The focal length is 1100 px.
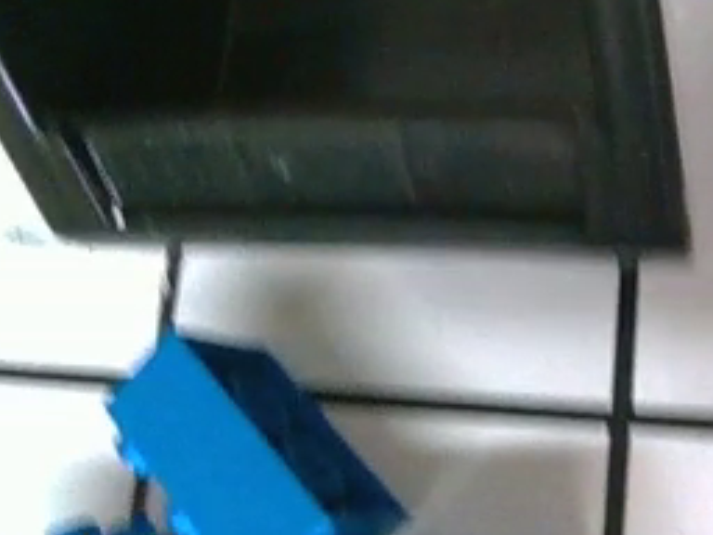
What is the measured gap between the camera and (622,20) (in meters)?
0.141

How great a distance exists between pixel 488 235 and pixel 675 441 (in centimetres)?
5.1

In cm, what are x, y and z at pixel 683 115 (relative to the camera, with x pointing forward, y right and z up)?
(14.7, 4.5, 2.1)

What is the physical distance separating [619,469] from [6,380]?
0.140m

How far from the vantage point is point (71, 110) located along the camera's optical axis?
205 mm

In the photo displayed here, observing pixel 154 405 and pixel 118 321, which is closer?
pixel 154 405

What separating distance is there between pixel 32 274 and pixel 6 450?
3.9 cm

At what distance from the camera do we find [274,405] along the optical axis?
8.18 inches

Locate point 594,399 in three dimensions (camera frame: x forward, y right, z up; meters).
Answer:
(0.197, 0.043, -0.024)

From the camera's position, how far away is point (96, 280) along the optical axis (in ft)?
0.831

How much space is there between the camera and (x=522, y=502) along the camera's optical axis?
20.0cm

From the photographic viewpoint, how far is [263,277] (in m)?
0.234

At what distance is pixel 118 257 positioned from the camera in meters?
0.252

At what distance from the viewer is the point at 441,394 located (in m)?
0.211

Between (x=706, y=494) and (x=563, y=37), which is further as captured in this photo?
(x=563, y=37)

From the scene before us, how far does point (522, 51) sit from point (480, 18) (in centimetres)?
1.2

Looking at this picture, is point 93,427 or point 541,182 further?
point 93,427

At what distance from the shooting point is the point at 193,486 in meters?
0.196

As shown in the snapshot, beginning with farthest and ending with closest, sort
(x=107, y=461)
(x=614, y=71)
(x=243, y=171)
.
(x=107, y=461) → (x=243, y=171) → (x=614, y=71)

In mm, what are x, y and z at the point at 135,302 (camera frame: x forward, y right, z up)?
(248, -46, -7)

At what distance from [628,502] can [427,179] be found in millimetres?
68

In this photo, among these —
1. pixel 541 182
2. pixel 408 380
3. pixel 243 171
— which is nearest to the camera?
pixel 541 182
